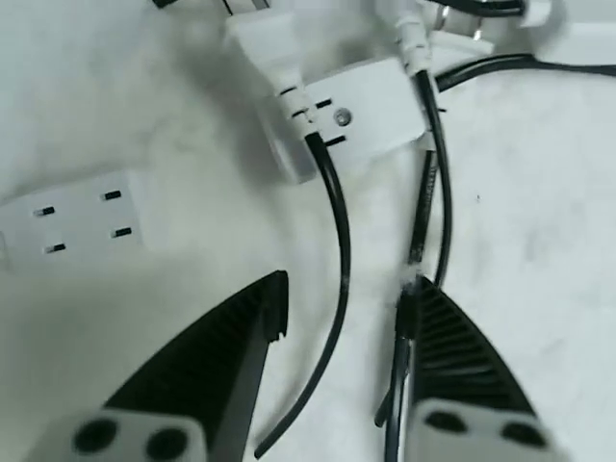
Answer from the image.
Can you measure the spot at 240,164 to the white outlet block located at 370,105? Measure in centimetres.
5 centimetres

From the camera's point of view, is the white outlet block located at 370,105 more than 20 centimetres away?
No

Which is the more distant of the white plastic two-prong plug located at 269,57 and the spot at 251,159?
The spot at 251,159

